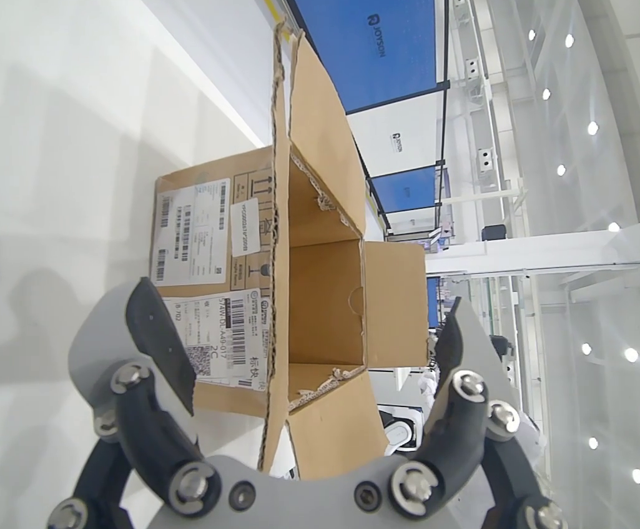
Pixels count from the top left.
the box at column 212, row 249 camera range - 27.2 cm
the point at column 116, row 528 camera range - 5.8 cm
measured depth of the point at column 263, row 358 - 23.2 cm
deeper of the point at column 32, row 448 and the point at column 110, row 409 - the point at column 32, row 448
the point at column 207, row 514 z-depth - 4.9 cm
